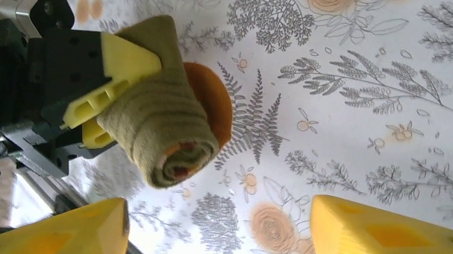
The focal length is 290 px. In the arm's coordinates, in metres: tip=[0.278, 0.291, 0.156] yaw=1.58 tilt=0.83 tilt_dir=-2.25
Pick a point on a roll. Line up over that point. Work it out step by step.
Roll: pixel (166, 120)
Where the gripper would land: (348, 158)
Gap right in the image ~ -0.056 m
Gap up in the image ~ 0.030 m
Image right, in the arm's axes = (cos(yaw), sin(yaw)) = (cos(1.58), sin(1.58)) = (-0.009, 1.000)
Image up, in the arm's axes = (-sin(yaw), cos(yaw)) = (-1.000, -0.009)
Move = gap right * image right + gap up * image up = -0.056 * (-0.009, 1.000) + 0.030 * (-1.000, -0.009) = (-0.029, -0.056) m
Goal = tip + move = (0.278, 0.291) + (-0.029, -0.056) = (0.249, 0.235) m
Distance to move = sqrt((-0.029)**2 + (-0.056)**2) = 0.063 m
Lined up before the move (within 0.02 m)? 0.063 >= 0.02, so no
